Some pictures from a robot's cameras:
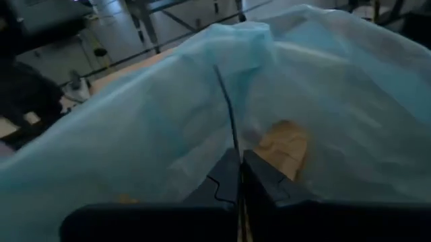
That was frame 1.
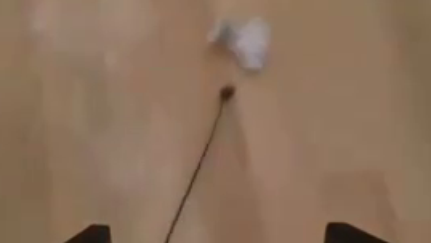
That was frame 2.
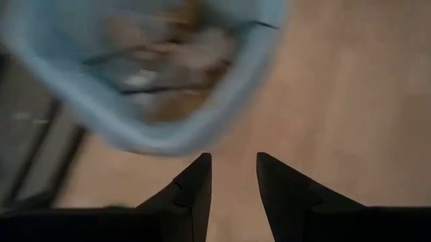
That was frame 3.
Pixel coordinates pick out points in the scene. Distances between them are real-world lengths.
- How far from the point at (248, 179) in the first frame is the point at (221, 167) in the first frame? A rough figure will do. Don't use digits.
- One centimetre.
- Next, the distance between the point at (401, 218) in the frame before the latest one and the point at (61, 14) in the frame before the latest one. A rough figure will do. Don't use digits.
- Twenty-seven centimetres.
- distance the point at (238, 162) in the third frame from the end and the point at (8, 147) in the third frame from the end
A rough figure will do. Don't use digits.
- Fifty-six centimetres.
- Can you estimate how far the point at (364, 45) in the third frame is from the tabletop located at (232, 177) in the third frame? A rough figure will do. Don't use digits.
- Forty centimetres.
